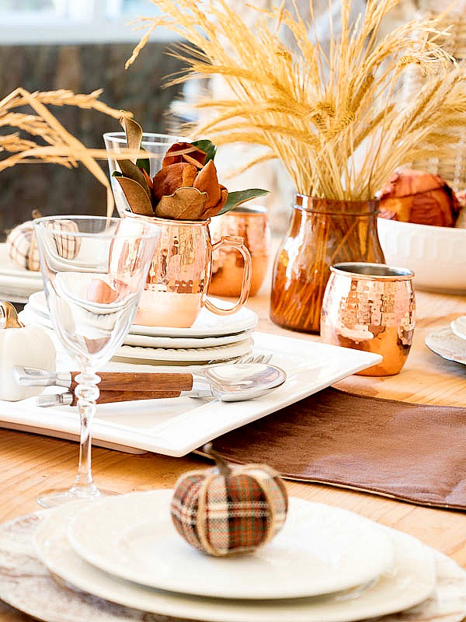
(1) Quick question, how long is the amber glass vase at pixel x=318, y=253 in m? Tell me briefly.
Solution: Roughly 0.159 meters.
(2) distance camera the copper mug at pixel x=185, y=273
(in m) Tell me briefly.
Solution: I'd estimate 1.303 meters.
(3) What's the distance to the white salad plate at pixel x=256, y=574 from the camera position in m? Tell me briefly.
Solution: It's about 0.857 meters away.
